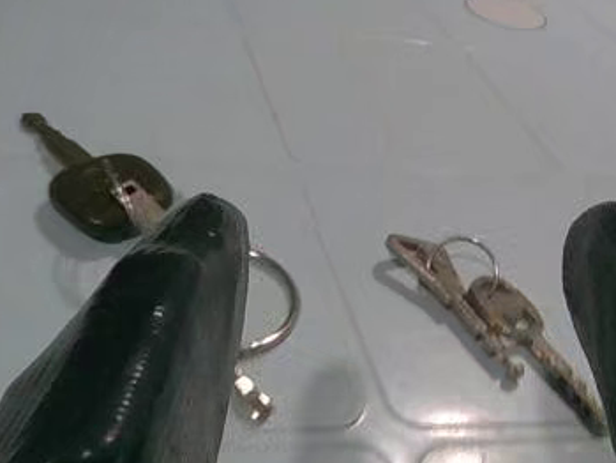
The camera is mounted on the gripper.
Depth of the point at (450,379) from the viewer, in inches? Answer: Somewhere near 7.4 in.
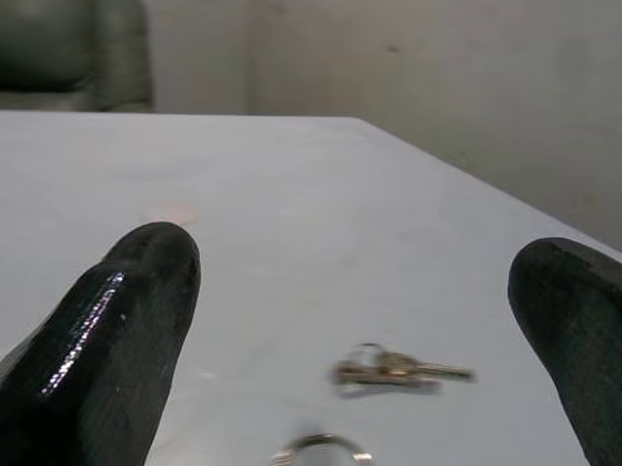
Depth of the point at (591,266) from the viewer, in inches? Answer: Somewhere near 3.2 in.
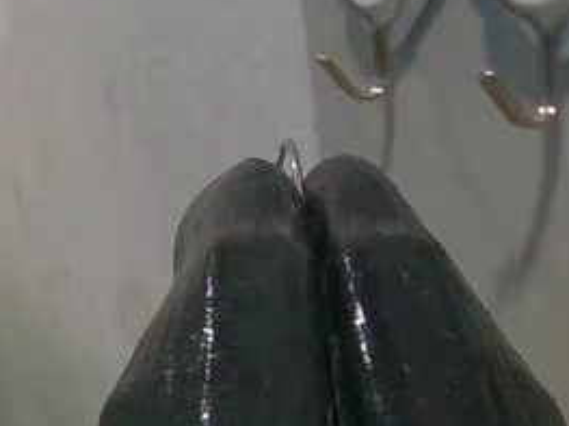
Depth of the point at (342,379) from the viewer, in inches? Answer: Somewhere near 2.7 in.
